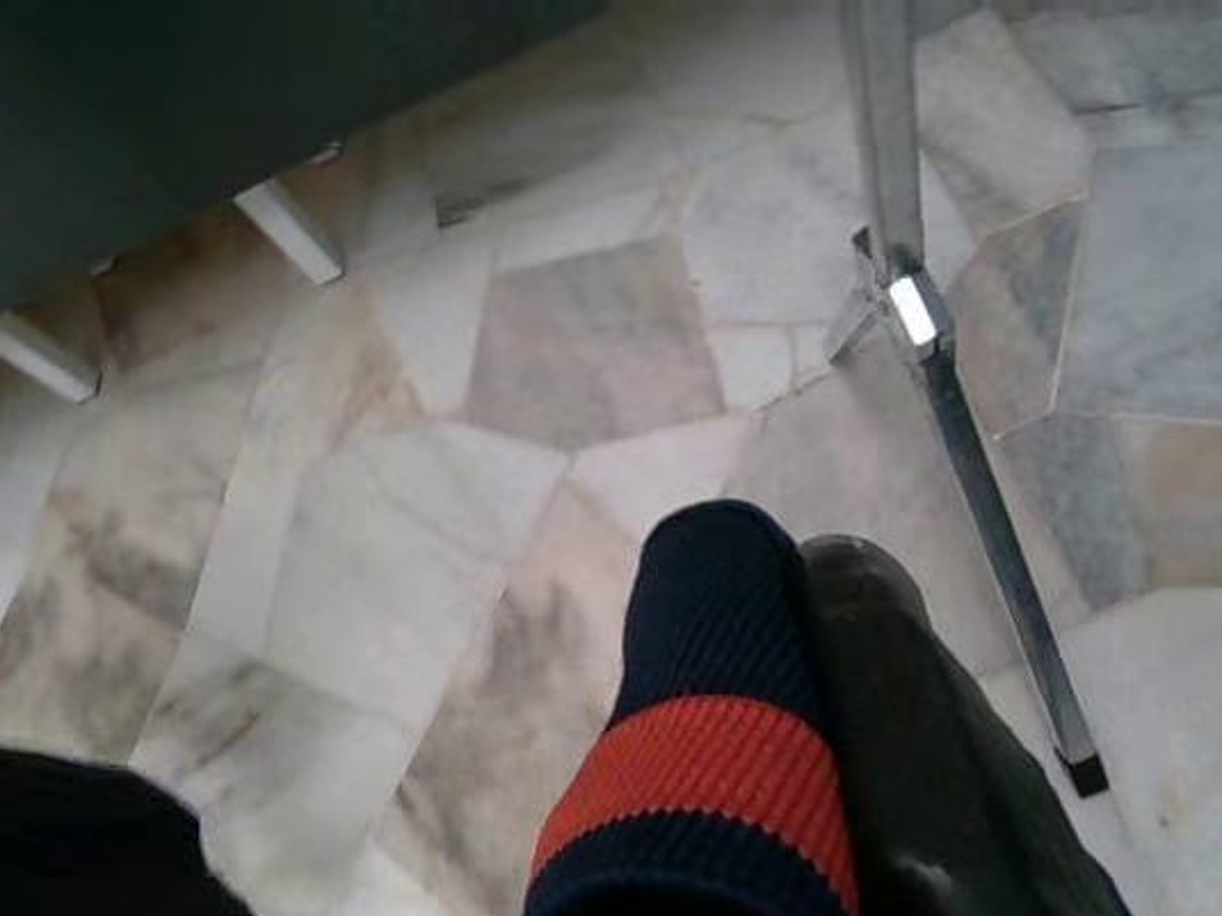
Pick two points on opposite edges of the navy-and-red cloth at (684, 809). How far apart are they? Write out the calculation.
Physical span ≈ 1.9 cm
Endpoints: (546, 825), (839, 792)
Apparent span = sqrt((839 - 546)^2 + (825 - 792)^2) = 295 px
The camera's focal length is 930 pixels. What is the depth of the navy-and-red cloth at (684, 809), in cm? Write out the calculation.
Depth = focal length * physical span / apparent span = 930 * 1.9 / 295 = 6.0 cm
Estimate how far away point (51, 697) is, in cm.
103.7
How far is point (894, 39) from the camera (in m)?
0.34
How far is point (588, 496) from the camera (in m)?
0.89
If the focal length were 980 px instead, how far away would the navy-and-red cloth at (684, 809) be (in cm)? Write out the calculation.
Depth = focal length * physical span / apparent span = 980 * 1.9 / 295 = 6.3 cm
